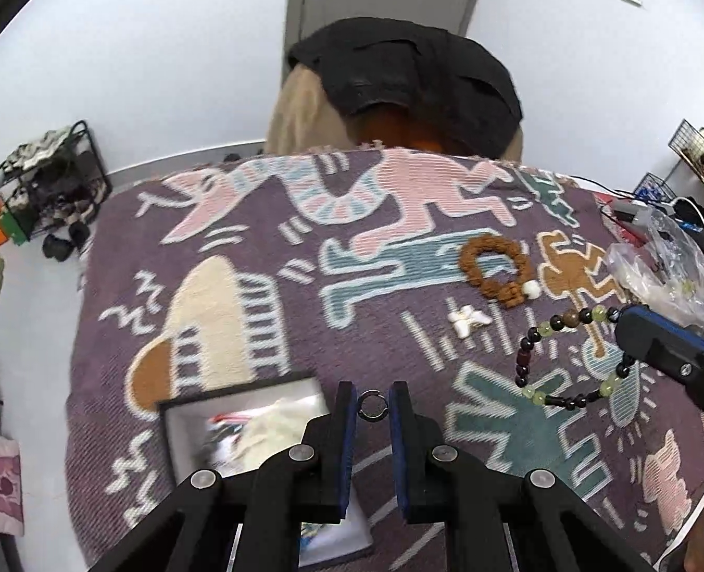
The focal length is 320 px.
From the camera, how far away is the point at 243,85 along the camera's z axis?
126.3 cm

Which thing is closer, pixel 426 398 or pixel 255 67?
pixel 426 398

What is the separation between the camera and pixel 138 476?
6.73 inches

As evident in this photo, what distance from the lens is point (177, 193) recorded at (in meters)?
0.32

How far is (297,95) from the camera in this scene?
1.598ft

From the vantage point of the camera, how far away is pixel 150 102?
3.736 ft

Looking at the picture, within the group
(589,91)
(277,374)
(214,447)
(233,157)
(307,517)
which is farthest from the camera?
(233,157)

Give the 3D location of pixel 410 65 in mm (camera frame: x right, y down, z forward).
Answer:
(97, -401, 472)

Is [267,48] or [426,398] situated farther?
[267,48]

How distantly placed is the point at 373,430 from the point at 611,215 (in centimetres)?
59.7

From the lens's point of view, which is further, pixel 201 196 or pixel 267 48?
pixel 267 48

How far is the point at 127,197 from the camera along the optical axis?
0.31m

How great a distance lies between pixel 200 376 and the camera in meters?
0.23

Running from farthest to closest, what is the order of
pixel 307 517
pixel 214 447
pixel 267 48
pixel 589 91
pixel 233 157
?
pixel 233 157 > pixel 267 48 > pixel 589 91 > pixel 214 447 > pixel 307 517

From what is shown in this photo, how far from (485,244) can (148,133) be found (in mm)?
1701

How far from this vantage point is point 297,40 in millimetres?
1132

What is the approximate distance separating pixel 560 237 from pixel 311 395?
0.40 metres

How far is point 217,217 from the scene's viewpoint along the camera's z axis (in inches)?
12.76

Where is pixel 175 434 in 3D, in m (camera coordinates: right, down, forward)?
(-0.113, 0.090, 0.164)

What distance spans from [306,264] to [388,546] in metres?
0.25

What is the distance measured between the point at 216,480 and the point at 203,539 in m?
0.02

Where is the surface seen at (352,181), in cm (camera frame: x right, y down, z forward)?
(-0.1, -12.6, 37.0)

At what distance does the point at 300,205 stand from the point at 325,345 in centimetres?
16.8
